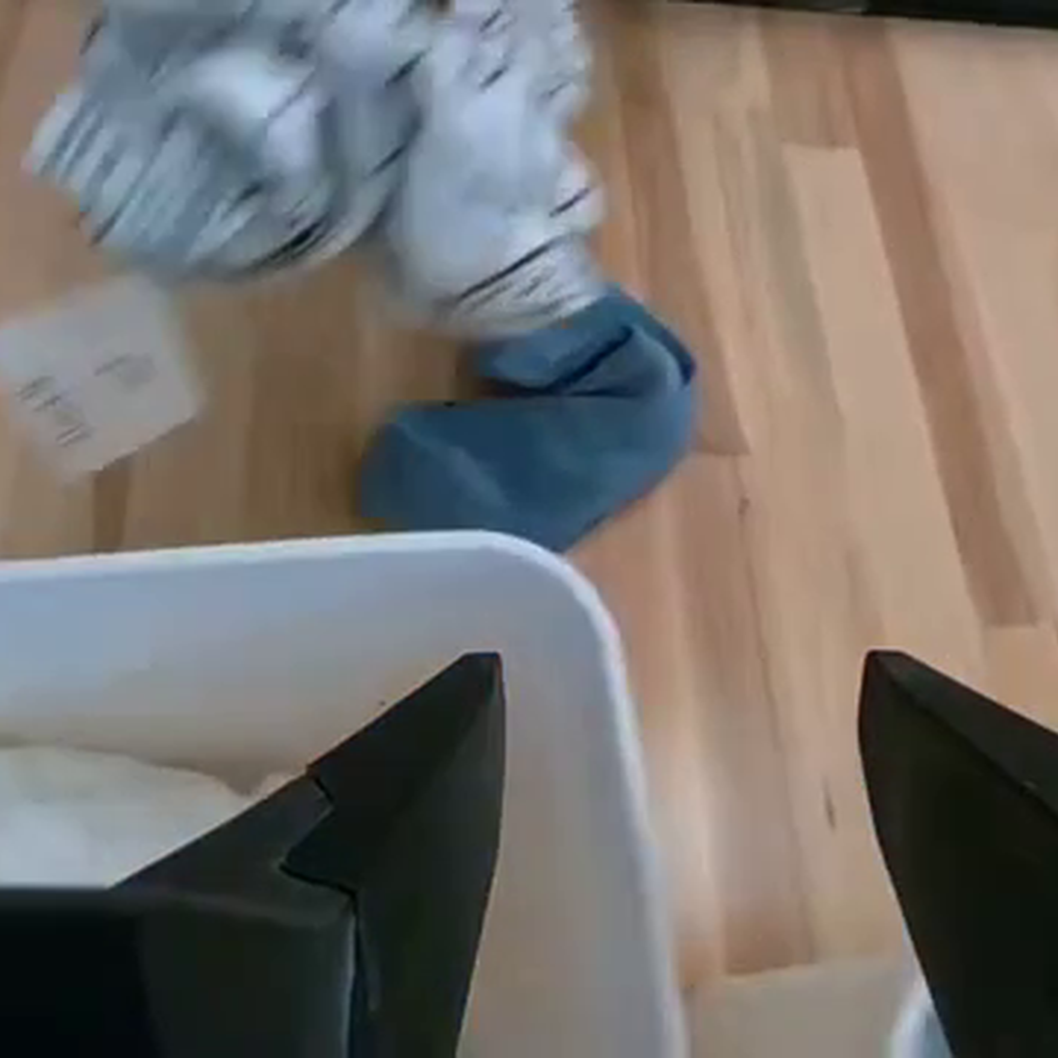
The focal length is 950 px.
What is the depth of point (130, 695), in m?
0.18
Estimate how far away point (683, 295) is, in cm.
45.6
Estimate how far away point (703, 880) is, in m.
0.35
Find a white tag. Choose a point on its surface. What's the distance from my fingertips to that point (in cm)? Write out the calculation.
Where the fingertips would meet: pixel (676, 694), depth ~ 10.9 cm
White tag: pixel (83, 374), depth ~ 39.2 cm
Ahead = object depth - fingertip depth = 39.2 - 10.9 = 28.3 cm
Right of the fingertips ~ -21.8 cm
Down from the fingertips ~ -8.4 cm
Straight-line distance = sqrt(ahead**2 + right**2 + down**2) = sqrt(28.3**2 + (-21.8)**2 + (-8.4)**2) = 36.7 cm
